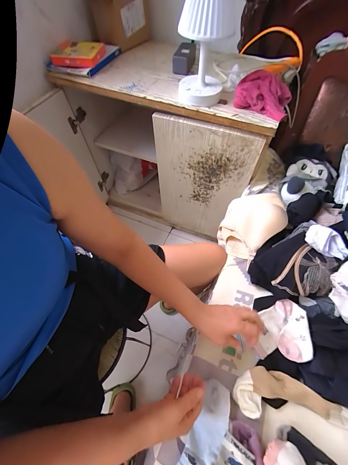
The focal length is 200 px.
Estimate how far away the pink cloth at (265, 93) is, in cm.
56.0
